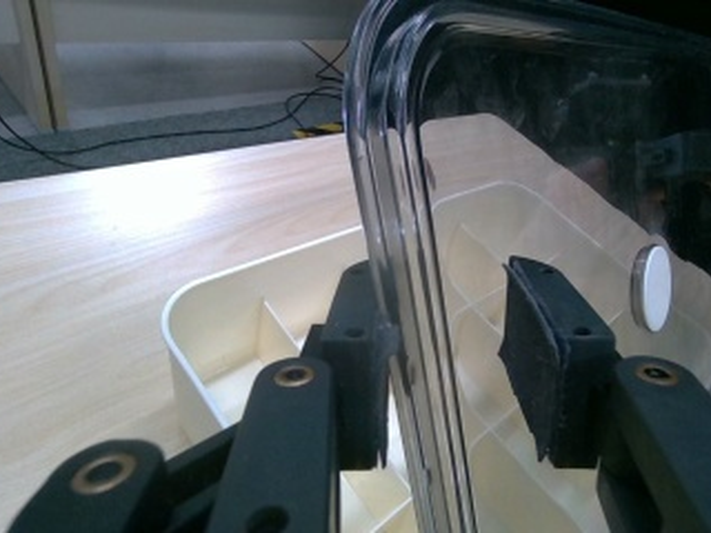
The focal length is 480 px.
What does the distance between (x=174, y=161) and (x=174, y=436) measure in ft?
0.778

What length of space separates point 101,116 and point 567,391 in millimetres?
1674

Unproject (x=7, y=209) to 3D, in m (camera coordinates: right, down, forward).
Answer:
(-0.223, -0.036, 0.332)

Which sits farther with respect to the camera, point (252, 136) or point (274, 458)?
point (252, 136)

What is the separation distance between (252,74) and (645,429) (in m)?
2.000

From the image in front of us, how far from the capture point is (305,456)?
2.23 inches

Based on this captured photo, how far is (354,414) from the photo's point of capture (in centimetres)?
7.7

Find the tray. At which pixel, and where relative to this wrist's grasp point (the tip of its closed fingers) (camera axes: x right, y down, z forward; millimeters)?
(221,323), offset (-89, 22, 144)

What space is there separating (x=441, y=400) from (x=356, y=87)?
0.187 feet

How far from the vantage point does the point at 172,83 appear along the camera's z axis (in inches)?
67.43

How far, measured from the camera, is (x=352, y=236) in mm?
284

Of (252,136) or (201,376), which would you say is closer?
(201,376)

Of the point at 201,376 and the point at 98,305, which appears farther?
the point at 98,305

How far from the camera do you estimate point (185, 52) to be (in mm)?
1754

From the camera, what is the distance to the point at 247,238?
14.49 inches

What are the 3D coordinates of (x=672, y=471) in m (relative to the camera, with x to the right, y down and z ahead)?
(0.034, 0.022, 0.049)

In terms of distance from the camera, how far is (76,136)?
139.0 centimetres

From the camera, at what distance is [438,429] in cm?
8.7
